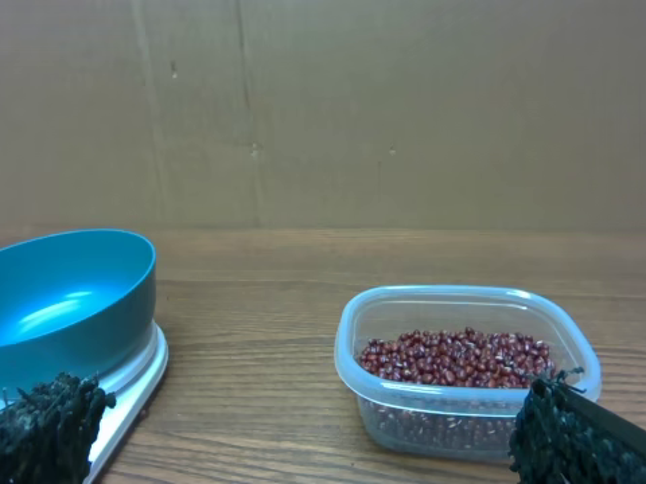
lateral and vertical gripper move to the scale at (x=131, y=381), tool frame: 14 centimeters to the left; 16 centimeters down
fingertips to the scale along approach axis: 18 centimeters
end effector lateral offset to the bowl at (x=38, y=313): 25 centimeters to the left
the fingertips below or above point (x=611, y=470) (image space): above
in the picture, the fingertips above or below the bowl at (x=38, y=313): below
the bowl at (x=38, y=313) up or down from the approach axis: down
